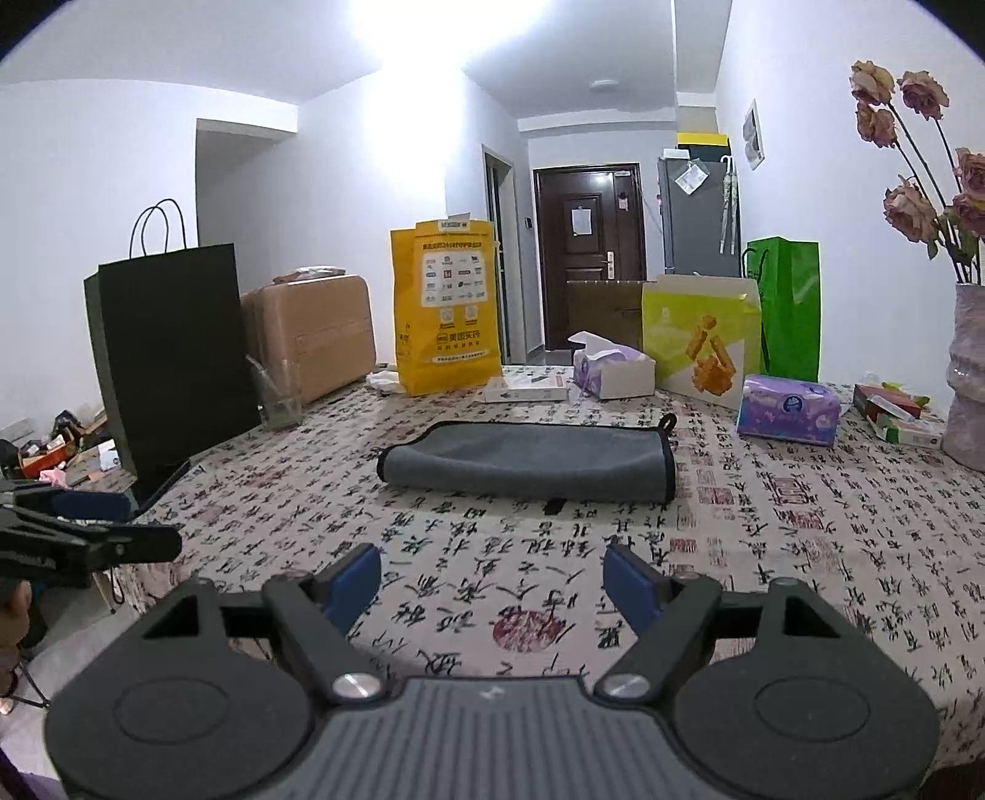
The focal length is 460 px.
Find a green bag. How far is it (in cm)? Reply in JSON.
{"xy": [785, 268], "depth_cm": 56.4}
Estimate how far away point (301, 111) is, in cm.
282.0
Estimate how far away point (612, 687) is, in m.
0.06
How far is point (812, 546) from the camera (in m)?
0.30
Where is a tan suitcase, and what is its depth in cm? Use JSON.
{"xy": [316, 326], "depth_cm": 79.6}
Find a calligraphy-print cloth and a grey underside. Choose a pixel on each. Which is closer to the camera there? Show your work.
Calligraphy-print cloth: pixel (490, 584), depth ≈ 31.2 cm
Grey underside: pixel (514, 460), depth ≈ 46.9 cm
Compare the depths: 31.2 < 46.9
Closer: calligraphy-print cloth
